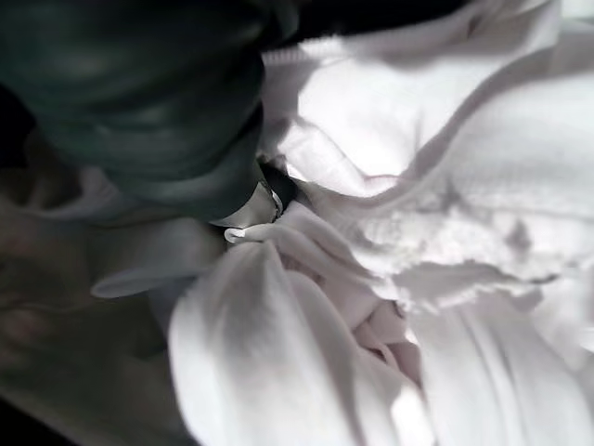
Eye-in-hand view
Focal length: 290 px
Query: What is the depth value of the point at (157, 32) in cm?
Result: about 4.8 cm
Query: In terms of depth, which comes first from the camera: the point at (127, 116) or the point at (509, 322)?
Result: the point at (127, 116)
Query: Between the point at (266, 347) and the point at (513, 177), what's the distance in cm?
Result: about 7.3 cm
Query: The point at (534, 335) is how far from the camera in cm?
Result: about 7.7 cm
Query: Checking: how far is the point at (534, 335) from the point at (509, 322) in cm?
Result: about 0.6 cm
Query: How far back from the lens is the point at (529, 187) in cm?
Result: about 7.1 cm
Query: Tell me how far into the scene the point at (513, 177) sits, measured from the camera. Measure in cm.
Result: about 7.2 cm
